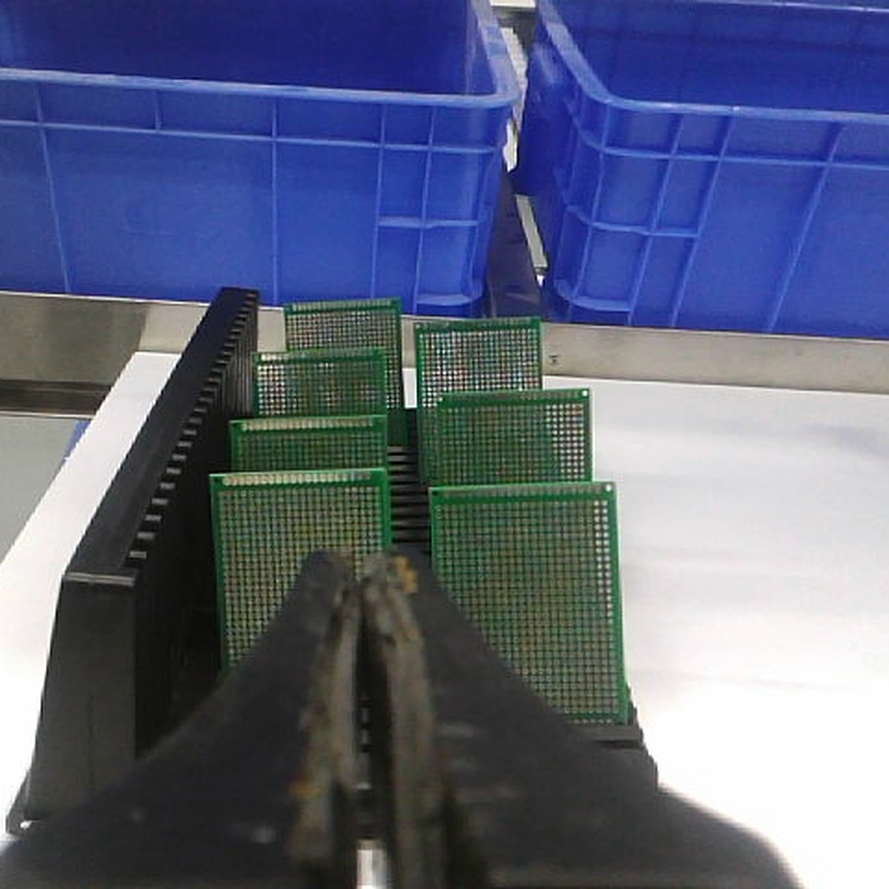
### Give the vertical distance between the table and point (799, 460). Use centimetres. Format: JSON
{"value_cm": 0.0}

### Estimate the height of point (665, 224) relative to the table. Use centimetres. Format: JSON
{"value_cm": 10.5}

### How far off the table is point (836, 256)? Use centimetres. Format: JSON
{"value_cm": 9.0}

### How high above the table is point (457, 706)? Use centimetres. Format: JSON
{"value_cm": 19.4}

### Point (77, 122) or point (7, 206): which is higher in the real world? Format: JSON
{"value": "point (77, 122)"}

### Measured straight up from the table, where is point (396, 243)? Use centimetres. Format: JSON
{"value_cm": 8.4}

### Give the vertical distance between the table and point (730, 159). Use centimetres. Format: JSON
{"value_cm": 14.9}

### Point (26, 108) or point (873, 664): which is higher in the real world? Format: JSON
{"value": "point (26, 108)"}

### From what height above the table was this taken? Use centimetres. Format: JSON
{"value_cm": 25.4}

